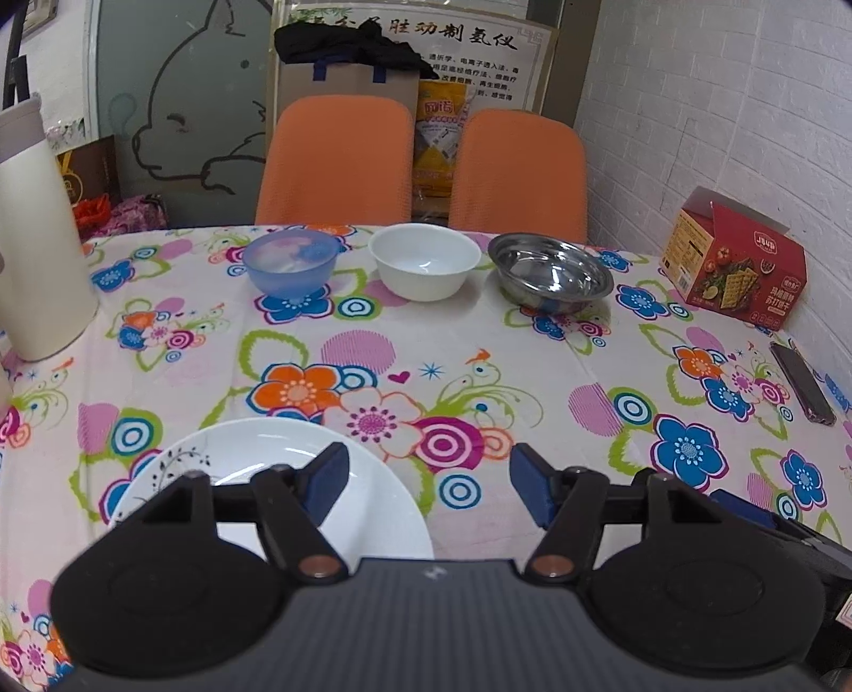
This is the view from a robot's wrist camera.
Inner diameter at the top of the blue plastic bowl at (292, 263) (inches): 3.7 inches
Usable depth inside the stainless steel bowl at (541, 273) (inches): 1.2 inches
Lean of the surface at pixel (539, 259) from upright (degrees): 56 degrees
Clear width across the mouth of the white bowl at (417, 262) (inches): 4.2 inches
